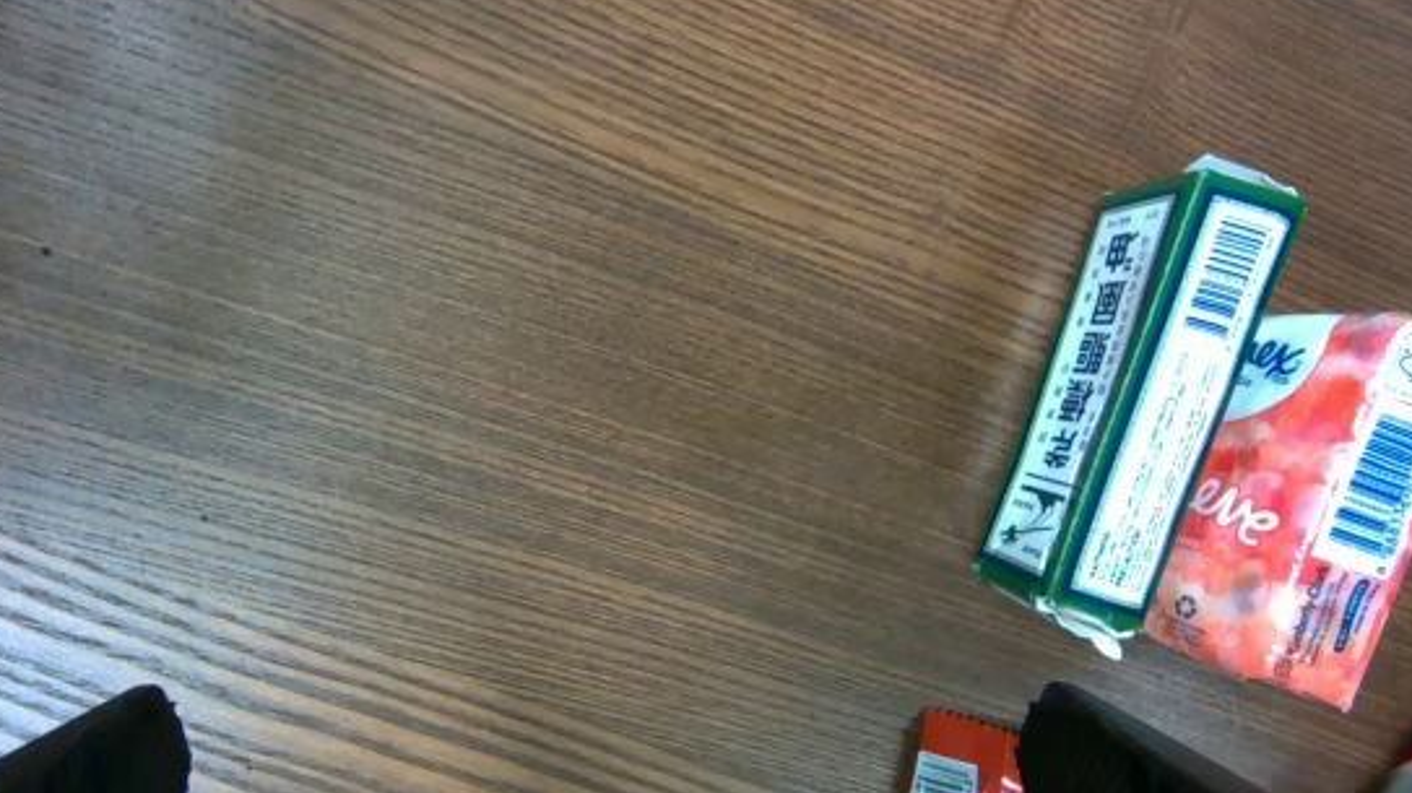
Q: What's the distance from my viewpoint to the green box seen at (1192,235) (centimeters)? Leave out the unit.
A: 16.7
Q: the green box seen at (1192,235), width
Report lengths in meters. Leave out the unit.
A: 0.037
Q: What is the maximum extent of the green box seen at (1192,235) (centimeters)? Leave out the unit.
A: 9.7
